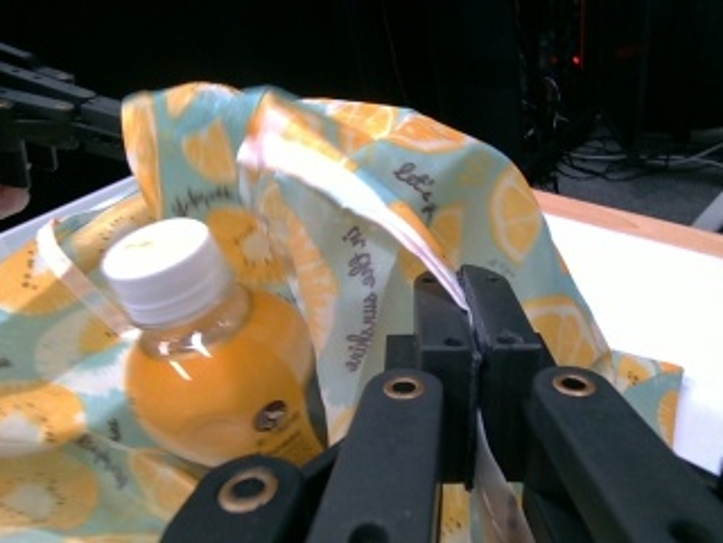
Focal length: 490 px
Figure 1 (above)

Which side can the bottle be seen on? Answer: left
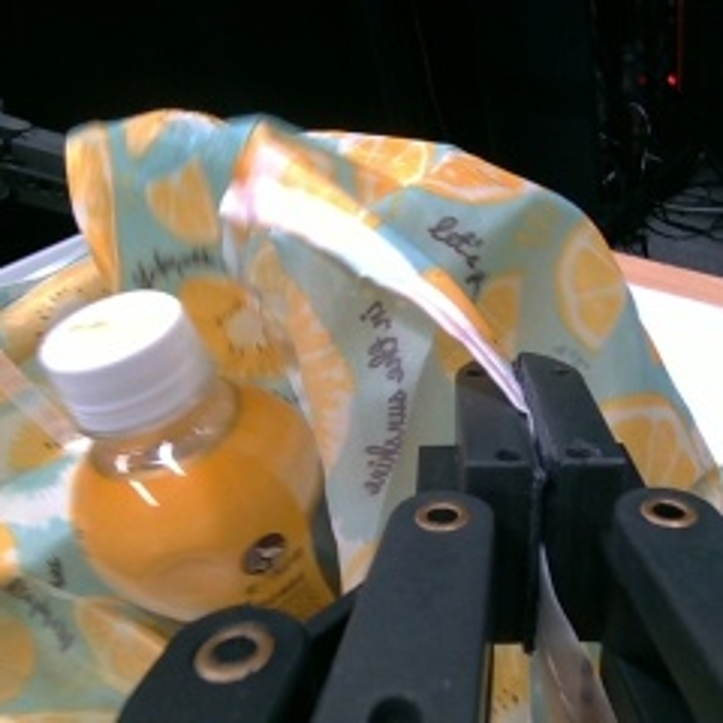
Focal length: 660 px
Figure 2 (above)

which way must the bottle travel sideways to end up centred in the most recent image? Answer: right
